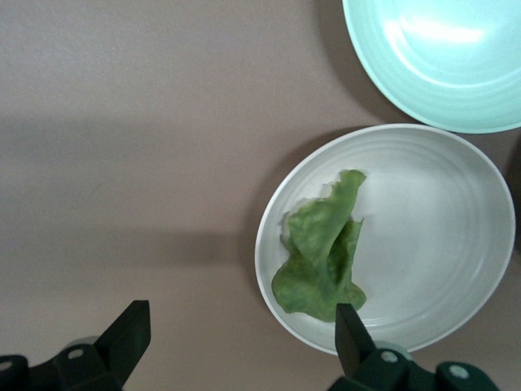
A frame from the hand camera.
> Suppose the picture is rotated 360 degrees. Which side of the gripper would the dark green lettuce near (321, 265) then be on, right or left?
right
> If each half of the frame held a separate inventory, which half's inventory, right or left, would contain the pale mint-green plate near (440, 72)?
right
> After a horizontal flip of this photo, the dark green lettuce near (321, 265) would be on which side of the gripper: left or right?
left
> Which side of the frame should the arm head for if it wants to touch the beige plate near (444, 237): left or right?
right
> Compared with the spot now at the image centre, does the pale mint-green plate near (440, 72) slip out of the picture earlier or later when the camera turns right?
later
